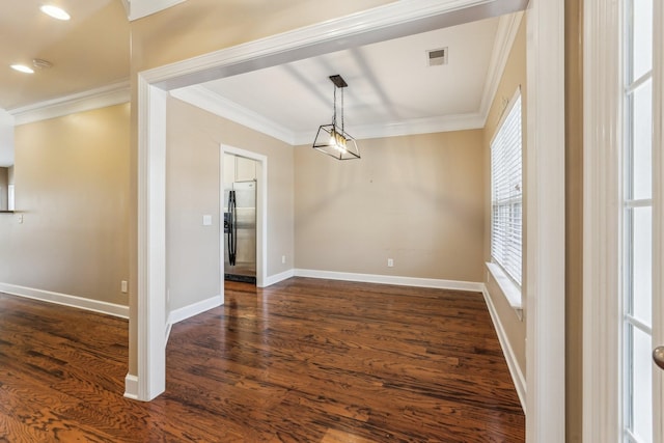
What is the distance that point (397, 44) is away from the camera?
8.27ft

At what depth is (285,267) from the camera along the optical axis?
5457 mm

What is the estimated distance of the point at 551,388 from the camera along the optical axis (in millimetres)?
1069

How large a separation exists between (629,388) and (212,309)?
379 centimetres

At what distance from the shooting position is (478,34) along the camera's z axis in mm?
2416

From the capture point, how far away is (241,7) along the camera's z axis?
161 centimetres

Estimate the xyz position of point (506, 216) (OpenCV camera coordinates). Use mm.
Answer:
(1674, -50, 2865)

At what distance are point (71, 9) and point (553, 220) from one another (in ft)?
10.3

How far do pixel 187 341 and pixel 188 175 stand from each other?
1816 mm

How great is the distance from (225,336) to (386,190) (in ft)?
10.8

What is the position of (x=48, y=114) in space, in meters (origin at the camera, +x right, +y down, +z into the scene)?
(-3.79, -1.43, 3.99)

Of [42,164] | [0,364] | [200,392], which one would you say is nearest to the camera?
[200,392]

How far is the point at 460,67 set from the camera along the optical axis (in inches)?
117

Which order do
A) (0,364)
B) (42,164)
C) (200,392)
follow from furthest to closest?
(42,164) → (0,364) → (200,392)

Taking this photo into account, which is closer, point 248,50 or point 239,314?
point 248,50

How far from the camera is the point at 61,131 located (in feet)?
12.8

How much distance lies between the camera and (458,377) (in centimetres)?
220

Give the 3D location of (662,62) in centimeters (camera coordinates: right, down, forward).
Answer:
(77, -37, 70)

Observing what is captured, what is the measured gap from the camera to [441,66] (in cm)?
295

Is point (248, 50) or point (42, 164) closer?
point (248, 50)

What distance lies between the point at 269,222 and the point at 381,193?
1936 millimetres

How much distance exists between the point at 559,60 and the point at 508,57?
1656mm

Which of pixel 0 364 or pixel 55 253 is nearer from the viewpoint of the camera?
pixel 0 364
